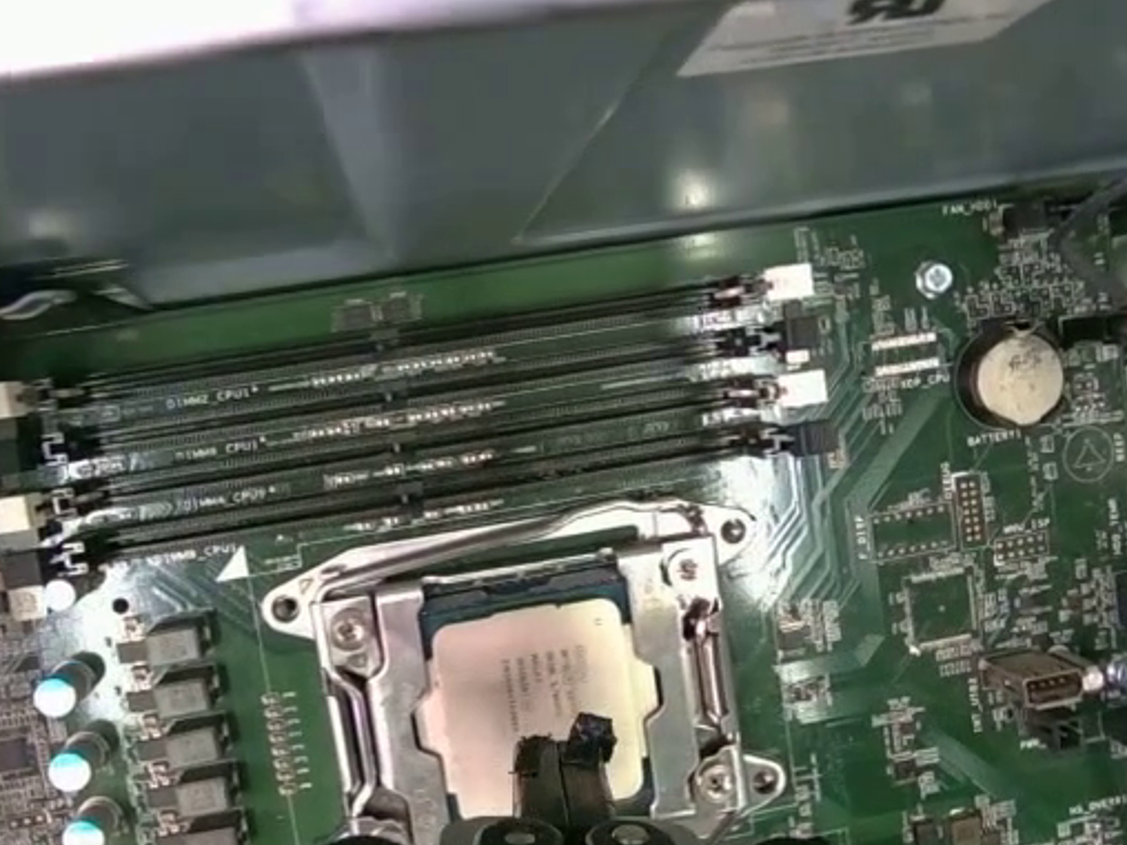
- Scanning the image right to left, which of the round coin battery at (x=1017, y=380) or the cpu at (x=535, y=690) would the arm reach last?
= the cpu
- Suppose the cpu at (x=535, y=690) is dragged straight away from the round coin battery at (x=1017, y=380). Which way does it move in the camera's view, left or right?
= left
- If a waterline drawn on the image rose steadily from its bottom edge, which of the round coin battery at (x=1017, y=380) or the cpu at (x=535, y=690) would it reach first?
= the cpu
